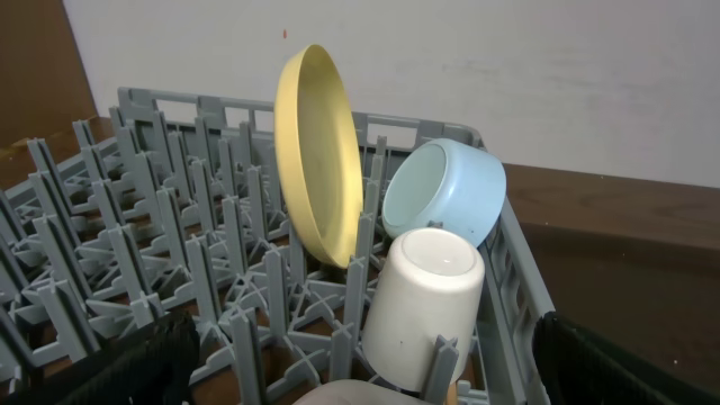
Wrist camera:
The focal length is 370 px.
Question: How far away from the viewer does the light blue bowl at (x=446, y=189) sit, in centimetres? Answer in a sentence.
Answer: Relative to the camera, the light blue bowl at (x=446, y=189) sits at a depth of 28 cm.

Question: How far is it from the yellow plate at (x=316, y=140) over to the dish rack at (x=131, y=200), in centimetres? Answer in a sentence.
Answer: Measured point to point, the yellow plate at (x=316, y=140) and the dish rack at (x=131, y=200) are 24 cm apart.

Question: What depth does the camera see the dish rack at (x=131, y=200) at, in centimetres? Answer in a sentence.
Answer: From the lens, the dish rack at (x=131, y=200) is about 41 cm away.

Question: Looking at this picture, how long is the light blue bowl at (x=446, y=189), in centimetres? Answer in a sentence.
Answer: The span of the light blue bowl at (x=446, y=189) along its longest direction is 11 cm.

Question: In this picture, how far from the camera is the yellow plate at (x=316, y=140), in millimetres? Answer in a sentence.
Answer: The distance from the camera to the yellow plate at (x=316, y=140) is 343 mm.

